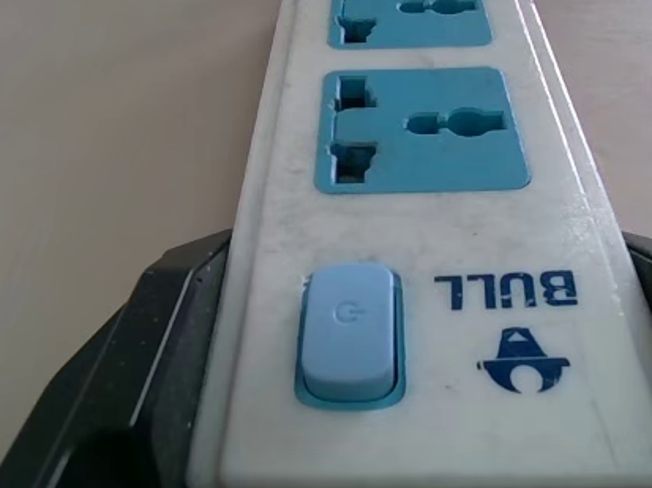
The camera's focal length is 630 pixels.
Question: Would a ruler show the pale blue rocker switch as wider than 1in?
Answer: no

